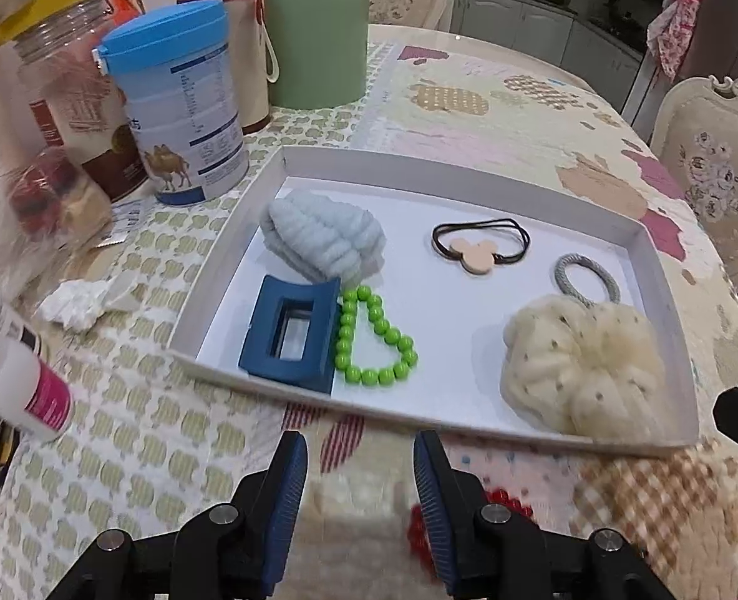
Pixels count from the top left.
### Which is farther out, pixel [433, 379] or pixel [193, 190]?
As for pixel [433, 379] and pixel [193, 190], the farther away is pixel [193, 190].

### For this photo, is pixel [239, 193] or pixel [365, 213] closer to the camera?
Of the two, pixel [239, 193] and pixel [365, 213], the one nearest the camera is pixel [365, 213].

### the depth at pixel [261, 442]?
Seen from the camera, pixel [261, 442] lies at a depth of 19.7 cm.

### Taking depth into account, what's the distance between pixel [408, 436] and pixel [193, 190]?
distance from pixel [408, 436] to pixel [193, 190] is roughly 26.9 cm

### How far is it from pixel [239, 193] over to pixel [261, 442]?
Pixel [261, 442] lies at a distance from pixel [239, 193] of about 22.4 cm.

